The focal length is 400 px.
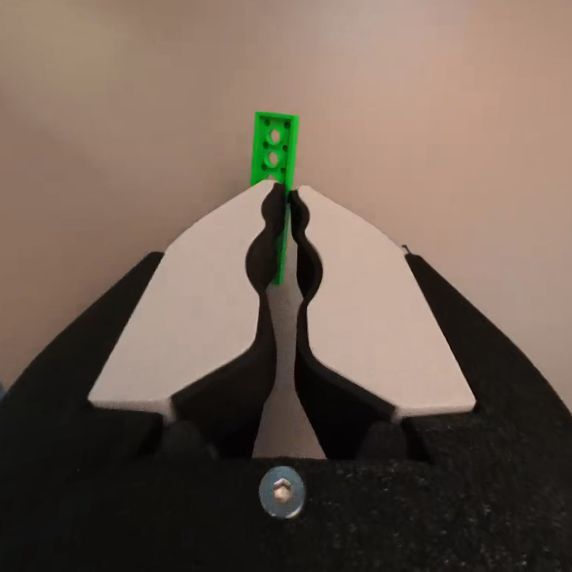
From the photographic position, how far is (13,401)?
0.221 ft

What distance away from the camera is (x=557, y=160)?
0.179 meters

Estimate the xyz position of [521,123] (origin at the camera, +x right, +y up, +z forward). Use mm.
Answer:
(112, 79, 176)

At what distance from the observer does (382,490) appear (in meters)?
0.055

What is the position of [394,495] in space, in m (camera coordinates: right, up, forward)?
(0.013, -0.025, 0.055)

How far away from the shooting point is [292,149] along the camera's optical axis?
0.131 m

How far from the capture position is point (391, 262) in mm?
93

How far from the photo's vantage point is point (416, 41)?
0.558 ft

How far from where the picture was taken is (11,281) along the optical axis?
179 mm

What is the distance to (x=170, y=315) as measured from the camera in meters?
0.081

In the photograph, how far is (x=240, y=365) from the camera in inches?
2.85
